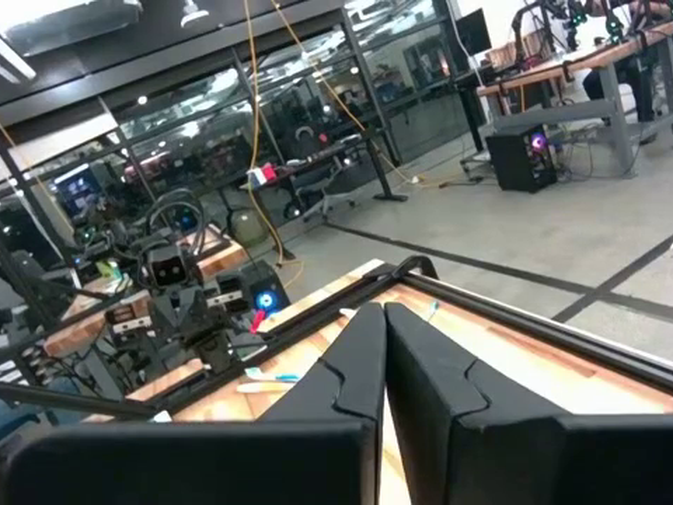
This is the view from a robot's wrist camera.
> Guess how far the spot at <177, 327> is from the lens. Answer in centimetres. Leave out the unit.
60.2
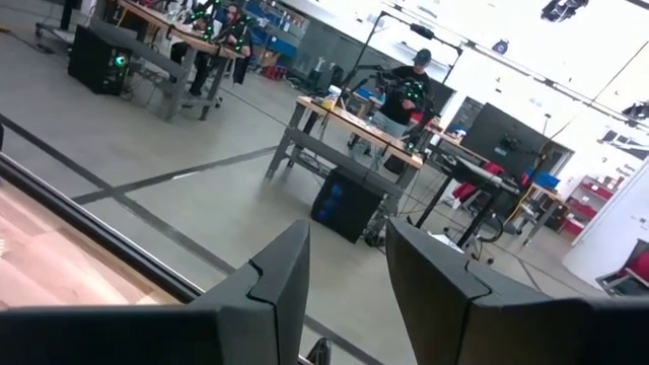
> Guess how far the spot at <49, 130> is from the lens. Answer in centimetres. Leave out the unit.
217.8
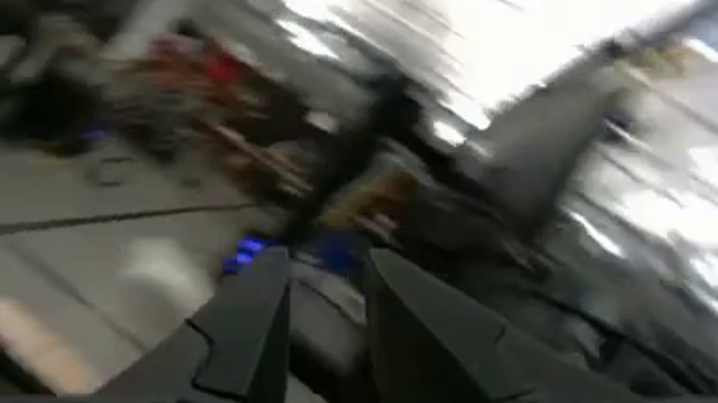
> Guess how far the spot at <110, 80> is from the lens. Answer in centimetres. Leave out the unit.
430.9
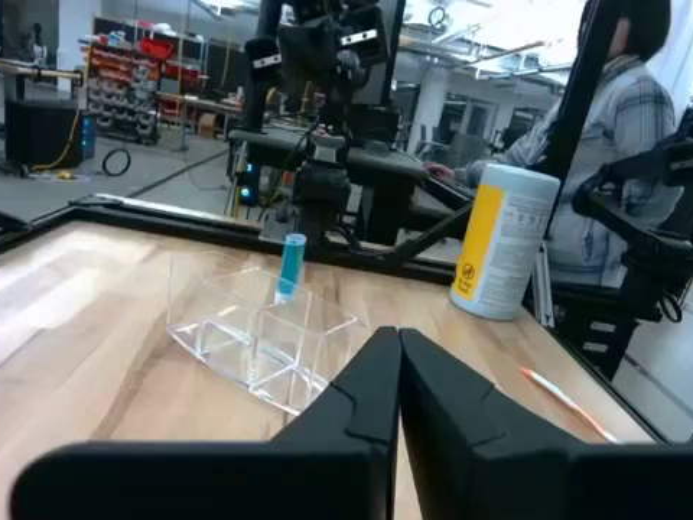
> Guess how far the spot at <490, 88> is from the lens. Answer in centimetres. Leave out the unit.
346.6
